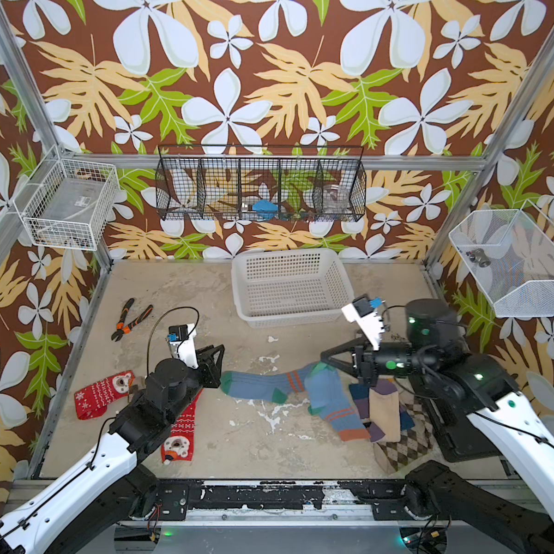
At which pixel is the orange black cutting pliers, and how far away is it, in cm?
(122, 326), 104.3 cm
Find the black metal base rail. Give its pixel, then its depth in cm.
(185, 501), 75.3 cm
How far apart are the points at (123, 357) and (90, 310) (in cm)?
26.9
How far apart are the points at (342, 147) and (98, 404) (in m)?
0.94
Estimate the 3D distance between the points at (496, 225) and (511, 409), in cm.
68.6
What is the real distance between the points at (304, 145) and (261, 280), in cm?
43.7
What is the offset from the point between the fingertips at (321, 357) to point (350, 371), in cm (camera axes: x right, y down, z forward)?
4.4, 1.9, -3.8
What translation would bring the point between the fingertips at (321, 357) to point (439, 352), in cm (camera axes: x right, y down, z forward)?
14.5, -3.2, -14.1
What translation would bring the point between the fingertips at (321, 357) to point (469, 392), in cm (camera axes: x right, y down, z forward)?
16.3, 1.5, -18.0
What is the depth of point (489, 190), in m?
0.97
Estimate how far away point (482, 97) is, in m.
0.83
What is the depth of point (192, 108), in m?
0.85
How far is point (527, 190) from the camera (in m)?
0.83
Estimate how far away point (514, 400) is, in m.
0.45
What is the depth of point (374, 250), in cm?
124.5
